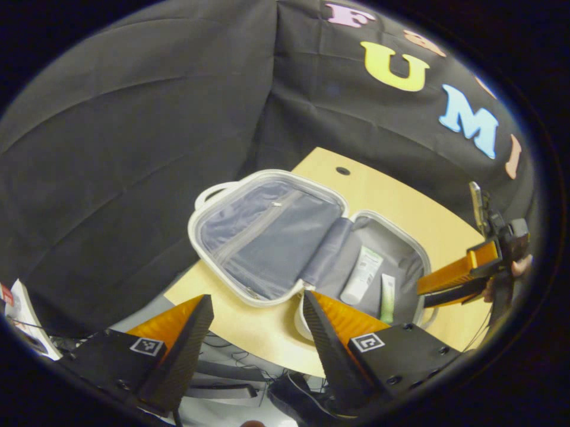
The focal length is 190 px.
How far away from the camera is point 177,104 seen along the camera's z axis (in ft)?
1.783

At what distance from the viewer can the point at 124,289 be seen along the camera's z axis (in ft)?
2.007

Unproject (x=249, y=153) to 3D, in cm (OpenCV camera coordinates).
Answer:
(-22.6, -45.3, 117.8)

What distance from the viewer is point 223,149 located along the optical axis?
3.080ft

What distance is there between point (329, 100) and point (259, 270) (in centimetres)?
107.5

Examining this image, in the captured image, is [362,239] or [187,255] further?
[187,255]

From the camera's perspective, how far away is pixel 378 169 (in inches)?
37.15

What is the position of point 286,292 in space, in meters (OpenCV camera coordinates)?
(0.006, 0.130, 0.254)

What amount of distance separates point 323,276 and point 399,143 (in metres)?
0.944

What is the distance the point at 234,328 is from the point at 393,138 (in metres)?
1.103

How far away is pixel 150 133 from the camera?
50.8 cm

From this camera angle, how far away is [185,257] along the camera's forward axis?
1.003 m

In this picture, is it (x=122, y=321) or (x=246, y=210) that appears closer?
(x=246, y=210)

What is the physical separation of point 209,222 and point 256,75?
3.541ft

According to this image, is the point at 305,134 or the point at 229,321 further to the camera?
the point at 305,134

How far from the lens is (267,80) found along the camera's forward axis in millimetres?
947

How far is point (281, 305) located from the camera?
293 mm

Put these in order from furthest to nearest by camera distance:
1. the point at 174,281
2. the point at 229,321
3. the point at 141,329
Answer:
the point at 174,281 → the point at 229,321 → the point at 141,329

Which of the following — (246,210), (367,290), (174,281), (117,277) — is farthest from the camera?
(174,281)

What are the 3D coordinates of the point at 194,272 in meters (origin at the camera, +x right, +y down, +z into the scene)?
(-0.166, 0.127, 0.310)

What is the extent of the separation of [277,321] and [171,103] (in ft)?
2.777

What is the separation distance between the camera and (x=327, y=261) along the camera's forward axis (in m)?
0.291

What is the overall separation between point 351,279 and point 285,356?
0.192m
